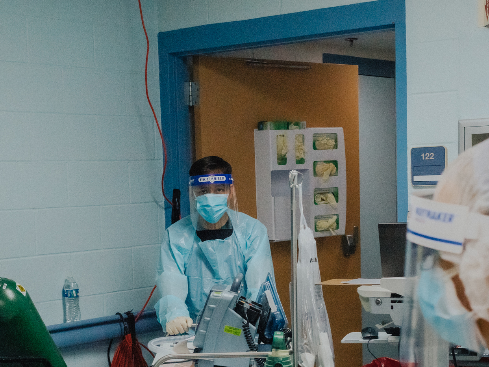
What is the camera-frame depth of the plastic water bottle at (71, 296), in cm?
435.9
